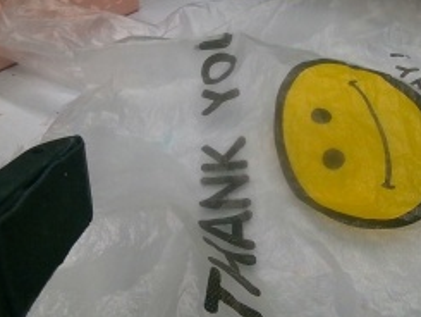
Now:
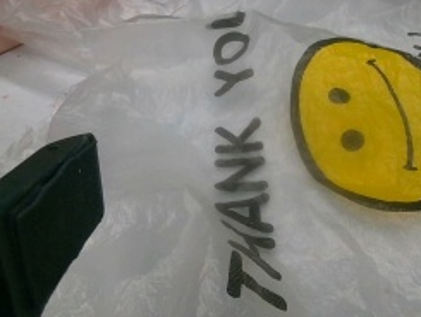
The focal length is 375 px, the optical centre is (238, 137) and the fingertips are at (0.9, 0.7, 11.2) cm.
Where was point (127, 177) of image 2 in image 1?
[112, 195]
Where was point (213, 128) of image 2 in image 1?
[200, 146]
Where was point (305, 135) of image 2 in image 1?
[287, 154]
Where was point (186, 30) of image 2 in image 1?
[175, 50]
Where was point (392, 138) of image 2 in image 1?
[371, 157]
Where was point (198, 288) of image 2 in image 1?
[176, 304]
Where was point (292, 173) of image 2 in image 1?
[275, 191]
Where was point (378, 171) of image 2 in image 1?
[358, 189]
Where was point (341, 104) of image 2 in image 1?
[322, 123]
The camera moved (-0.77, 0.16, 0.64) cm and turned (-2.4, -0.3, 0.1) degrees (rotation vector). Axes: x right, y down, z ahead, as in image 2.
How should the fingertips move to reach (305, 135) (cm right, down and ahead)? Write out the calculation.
Match in image 1: (287, 154)
Lens distortion: small
Without the rotation = (287, 154) rotated by (2.4, 0.3, -0.1) degrees = (289, 138)
Shift in x = 289 - 305 = -16 px
Pixels from centre = 289 - 238 = 51 px
Depth = (focal length × move right - pixels from centre × move ahead) / shift = (375 × (-0.77) - 51 × 0.64) / (-16) = (-288.75 - 32.64) / (-16) = -321.39 / (-16) = 20.1 cm
Right of the camera = (x - centre x) × depth / focal length = (305 - 238) × 20.1 / 375 = 3.6 cm
Down from the camera = (y - centre y) × depth / focal length = (135 - 137) × 20.1 / 375 = -0.1 cm
Offset = (right, down, depth) - fingertips = (3.6, -0.1, 20.1) - (0.9, 0.7, 11.2) = (2.7, -0.8, 8.9) cm
Between the fingers? no
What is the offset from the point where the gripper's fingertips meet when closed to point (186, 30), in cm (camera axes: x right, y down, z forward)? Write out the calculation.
Match in image 1: (175, 50)
Lens distortion: small, but there's too little parallax to triangulate reliably
Estimated depth ≈ 27.3 cm
Right of the camera = (x - centre x) × depth / focal length = (186 - 238) × 27.3 / 375 = -3.8 cm
Down from the camera = (y - centre y) × depth / focal length = (30 - 137) × 27.3 / 375 = -7.8 cm
Offset = (right, down, depth) - fingertips = (-3.8, -7.8, 27.3) - (0.9, 0.7, 11.2) = (-4.7, -8.5, 16.1) cm
Between the fingers? no
